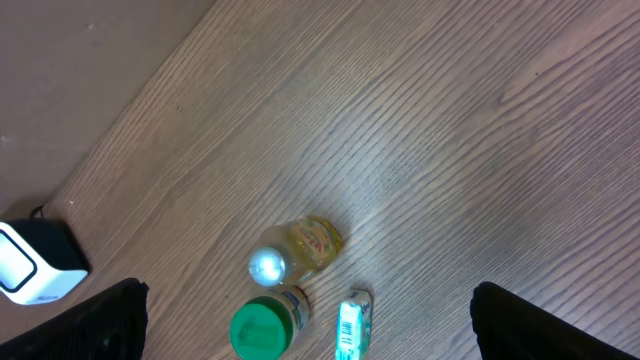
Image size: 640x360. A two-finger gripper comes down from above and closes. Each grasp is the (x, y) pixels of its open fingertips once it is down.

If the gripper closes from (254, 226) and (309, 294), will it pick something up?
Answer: Yes

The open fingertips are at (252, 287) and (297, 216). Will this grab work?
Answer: Yes

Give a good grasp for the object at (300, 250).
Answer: [[242, 243], [324, 276]]

